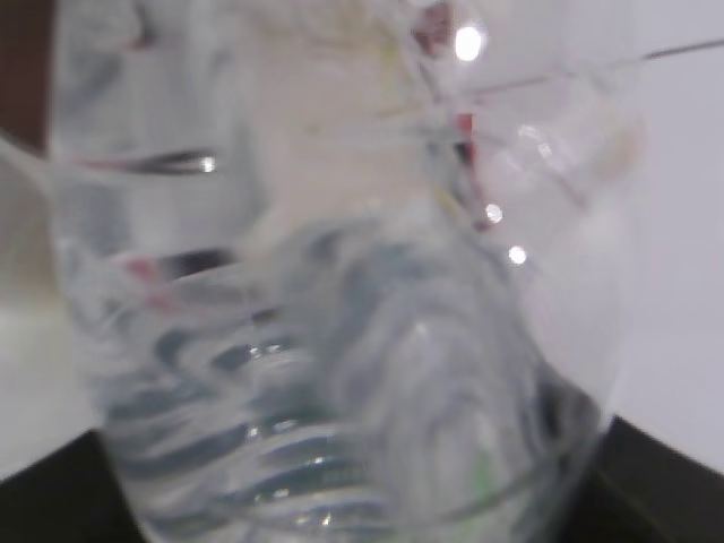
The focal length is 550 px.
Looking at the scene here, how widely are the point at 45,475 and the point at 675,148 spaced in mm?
401

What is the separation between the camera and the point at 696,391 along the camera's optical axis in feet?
1.119

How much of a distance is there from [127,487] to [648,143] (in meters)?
0.391

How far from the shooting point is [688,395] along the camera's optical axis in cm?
34.3

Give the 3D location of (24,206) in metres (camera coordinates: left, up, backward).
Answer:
(0.140, 0.018, -0.230)

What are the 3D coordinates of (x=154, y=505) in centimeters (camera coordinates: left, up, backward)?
(2.5, -3.0, -6.7)

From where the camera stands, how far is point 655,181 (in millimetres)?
371

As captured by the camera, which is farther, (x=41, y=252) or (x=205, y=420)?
(x=41, y=252)

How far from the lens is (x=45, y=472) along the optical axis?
7.0 cm

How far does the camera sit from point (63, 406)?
242 millimetres

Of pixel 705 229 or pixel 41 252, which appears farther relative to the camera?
pixel 705 229

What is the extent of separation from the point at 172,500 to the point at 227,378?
2.9 centimetres

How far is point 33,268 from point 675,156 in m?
0.377

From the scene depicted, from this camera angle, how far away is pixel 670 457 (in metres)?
0.070

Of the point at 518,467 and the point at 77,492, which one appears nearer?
the point at 77,492

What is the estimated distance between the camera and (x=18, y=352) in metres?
0.225

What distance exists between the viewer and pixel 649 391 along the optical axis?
35.2 centimetres
